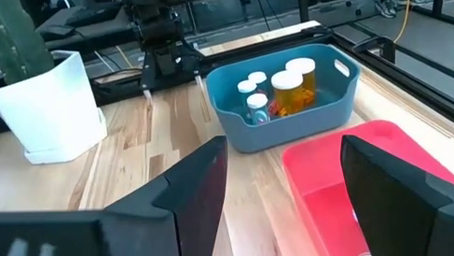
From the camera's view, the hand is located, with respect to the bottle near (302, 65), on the left.
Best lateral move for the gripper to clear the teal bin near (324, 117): left.
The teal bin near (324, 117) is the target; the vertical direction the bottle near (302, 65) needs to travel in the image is down.
